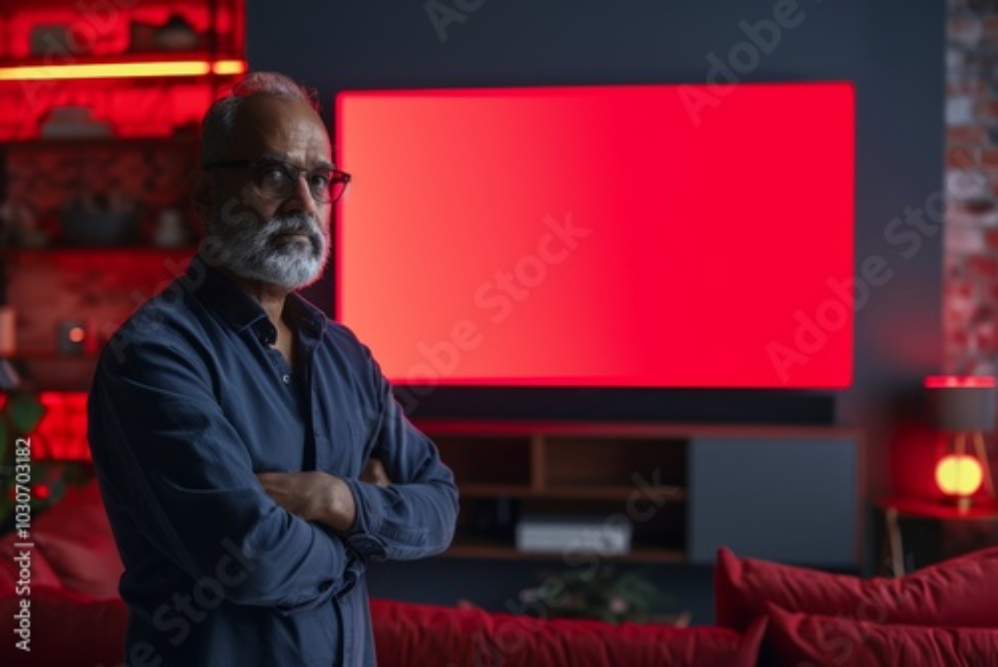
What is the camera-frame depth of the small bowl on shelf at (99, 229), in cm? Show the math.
Edge pixels: (61, 227), (138, 227)
True size parallel to the image plane ≈ 31.3 cm
Size in pixels = 138 − 61 = 77 px
Focal length ≈ 1090 px
Depth = focal length × true size / size in pixels = 1090 × 31.3 / 77 = 443.1 cm
